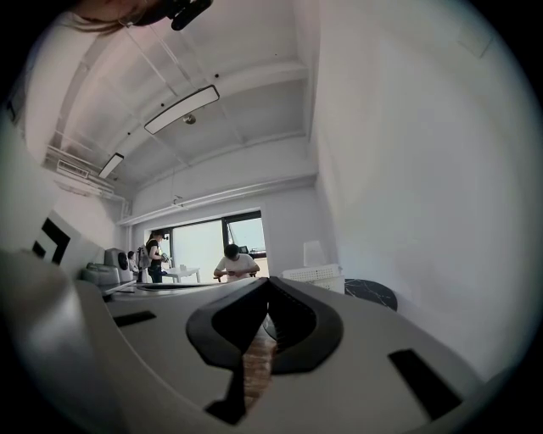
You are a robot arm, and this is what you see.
### I want to know how far point <273, 170> is from the camera. Use m. Format: JSON
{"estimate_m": 2.27}

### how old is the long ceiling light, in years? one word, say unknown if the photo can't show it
Unknown

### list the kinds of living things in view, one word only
People

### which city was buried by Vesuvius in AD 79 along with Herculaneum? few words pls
Pompeii

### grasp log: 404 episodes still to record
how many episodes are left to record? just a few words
404 episodes

### How far is point <312, 99> away from the basket located at <316, 273>? Use m. Format: JSON
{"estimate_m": 2.09}

### Say the depth of the basket located at <316, 273>. Use m. Format: JSON
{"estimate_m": 0.78}

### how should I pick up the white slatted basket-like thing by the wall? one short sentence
Grip it gently by the rim and lift it level so nothing inside tips out.

